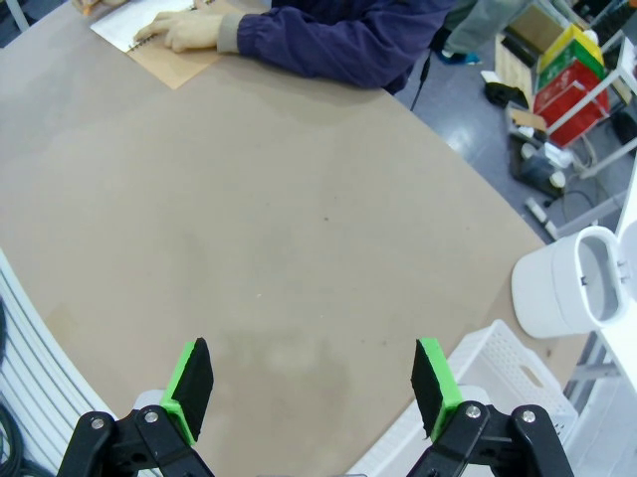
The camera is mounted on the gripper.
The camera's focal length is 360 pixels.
<question>What's the camera's distance to the spot at <277, 316>?</question>
<answer>41.6 cm</answer>
<question>Please tell me the depth of the spot at <125, 127> as seen from the camera.</question>
<answer>44.9 cm</answer>
<question>In this picture, how far from the camera is the spot at <382, 374>?</question>
<answer>41.7 cm</answer>
<question>Calculate the distance from the spot at <30, 329> to the spot at <464, 299>.</question>
<answer>65.0 cm</answer>
<question>At what distance from the camera does the spot at <271, 237> appear?</question>
<answer>44.2 cm</answer>
<question>What is the Euclidean distance between the spot at <382, 374> and the spot at <277, 316>?</question>
<answer>14.6 cm</answer>
